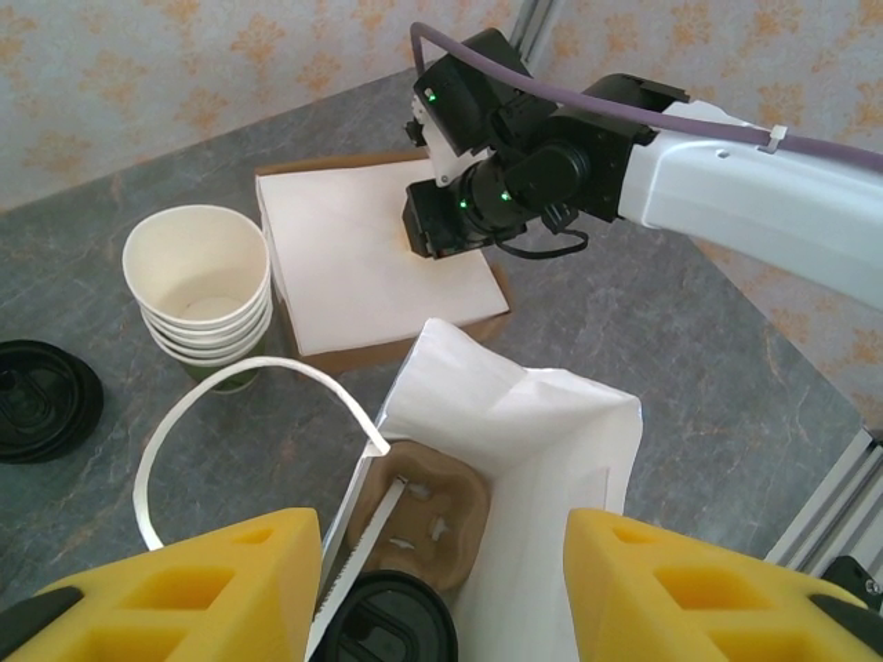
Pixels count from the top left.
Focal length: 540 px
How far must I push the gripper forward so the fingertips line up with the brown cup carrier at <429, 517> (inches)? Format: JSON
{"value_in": 11.1}
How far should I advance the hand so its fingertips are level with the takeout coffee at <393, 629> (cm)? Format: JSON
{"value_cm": 14.3}
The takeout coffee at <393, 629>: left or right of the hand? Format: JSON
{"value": "left"}
